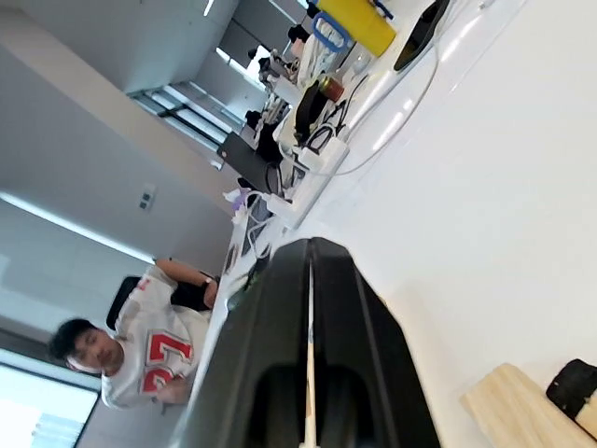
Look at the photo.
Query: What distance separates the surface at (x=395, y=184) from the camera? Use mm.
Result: about 373 mm
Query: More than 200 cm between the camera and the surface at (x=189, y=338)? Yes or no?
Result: no
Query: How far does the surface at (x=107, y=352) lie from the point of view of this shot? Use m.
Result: about 1.272 m
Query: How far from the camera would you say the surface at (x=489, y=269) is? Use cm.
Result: about 20.7 cm
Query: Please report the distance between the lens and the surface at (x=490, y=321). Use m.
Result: about 0.189 m
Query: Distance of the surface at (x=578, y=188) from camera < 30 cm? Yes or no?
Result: yes
